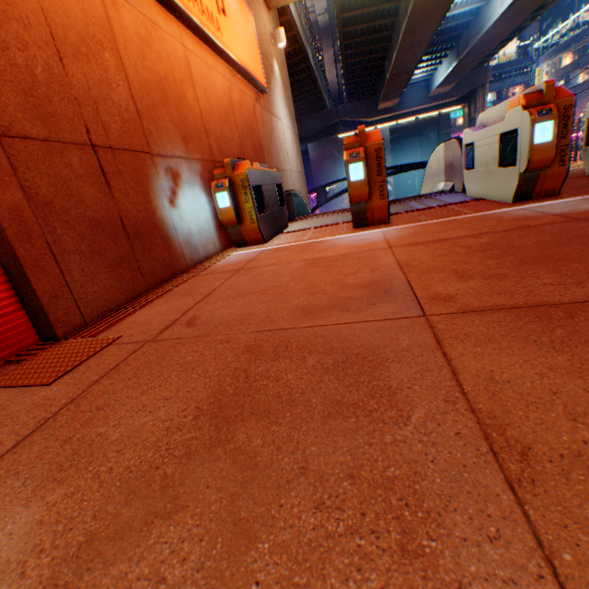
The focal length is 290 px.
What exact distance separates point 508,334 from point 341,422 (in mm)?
750

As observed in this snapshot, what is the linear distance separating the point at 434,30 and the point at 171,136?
21.0 meters

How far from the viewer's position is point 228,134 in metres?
5.21

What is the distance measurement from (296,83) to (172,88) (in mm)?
26743

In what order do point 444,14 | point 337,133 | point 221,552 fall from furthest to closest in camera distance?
point 337,133, point 444,14, point 221,552

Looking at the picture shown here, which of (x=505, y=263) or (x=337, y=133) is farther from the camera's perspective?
(x=337, y=133)

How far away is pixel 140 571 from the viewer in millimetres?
597

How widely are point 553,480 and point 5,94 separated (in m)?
3.14

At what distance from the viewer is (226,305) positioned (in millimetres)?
2090

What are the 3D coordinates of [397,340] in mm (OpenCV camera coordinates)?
(428, 190, 1229)

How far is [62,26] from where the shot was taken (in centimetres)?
229

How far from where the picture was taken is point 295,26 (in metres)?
16.3

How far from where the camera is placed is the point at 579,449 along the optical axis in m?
0.66

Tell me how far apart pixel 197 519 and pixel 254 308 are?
1.31 meters

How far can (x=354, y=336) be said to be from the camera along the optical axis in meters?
1.33

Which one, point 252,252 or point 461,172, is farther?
point 461,172

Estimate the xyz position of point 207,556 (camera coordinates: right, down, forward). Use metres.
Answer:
(-0.18, 0.53, 0.60)

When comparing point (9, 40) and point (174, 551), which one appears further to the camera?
point (9, 40)

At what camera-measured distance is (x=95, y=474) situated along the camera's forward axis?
0.86 metres

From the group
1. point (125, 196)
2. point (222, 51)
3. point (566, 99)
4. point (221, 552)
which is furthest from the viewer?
point (222, 51)

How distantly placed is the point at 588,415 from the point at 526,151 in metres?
3.56

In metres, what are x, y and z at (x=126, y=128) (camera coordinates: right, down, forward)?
(-1.62, -1.60, 2.84)

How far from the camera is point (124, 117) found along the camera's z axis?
2830 mm
